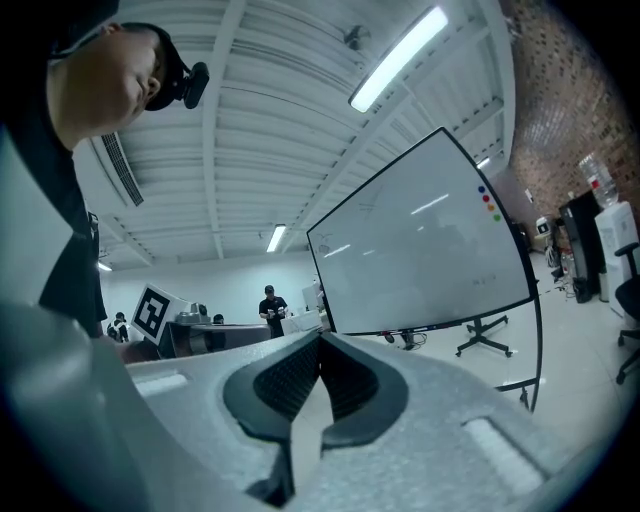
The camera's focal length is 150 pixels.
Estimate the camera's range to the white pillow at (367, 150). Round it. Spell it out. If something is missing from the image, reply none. none
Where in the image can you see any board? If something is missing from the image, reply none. (419, 260)
